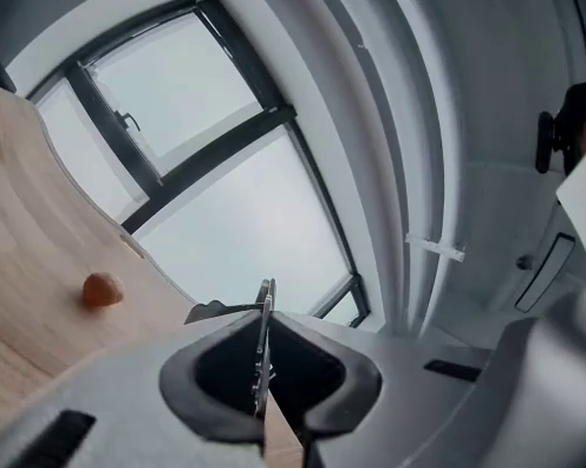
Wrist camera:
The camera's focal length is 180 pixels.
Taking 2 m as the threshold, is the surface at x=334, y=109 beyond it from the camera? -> no
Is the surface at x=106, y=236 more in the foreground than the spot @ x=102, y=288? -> no
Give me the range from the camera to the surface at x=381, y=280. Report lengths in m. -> 1.641 m
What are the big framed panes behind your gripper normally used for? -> They are windows, used to let daylight into the room.
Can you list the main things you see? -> Gripper, table, small orange-brown object, windows, ceiling pipes
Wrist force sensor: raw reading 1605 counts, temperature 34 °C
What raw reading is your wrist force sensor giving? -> My wrist force sensor's raw reading is 1605 counts.
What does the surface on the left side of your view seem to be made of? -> Light-coloured wood
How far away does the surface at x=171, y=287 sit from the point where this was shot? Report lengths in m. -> 0.556 m
